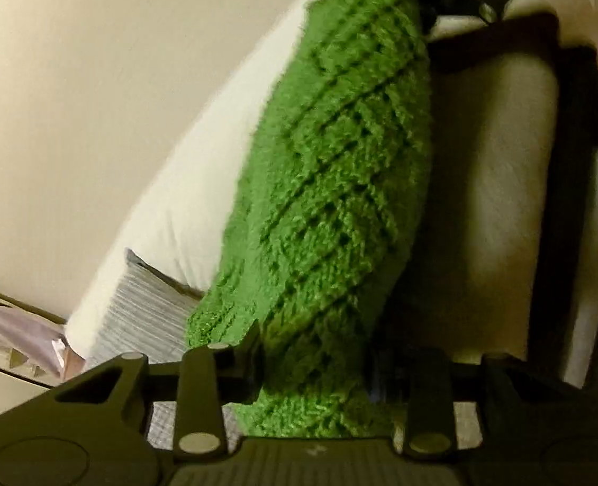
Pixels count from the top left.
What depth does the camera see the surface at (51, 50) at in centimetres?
55.4 cm
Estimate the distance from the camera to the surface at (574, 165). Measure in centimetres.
18.2 cm
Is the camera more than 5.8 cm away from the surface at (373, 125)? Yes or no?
yes
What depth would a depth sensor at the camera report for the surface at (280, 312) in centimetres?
12.0 cm
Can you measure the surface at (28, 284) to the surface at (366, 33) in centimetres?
136.6 cm
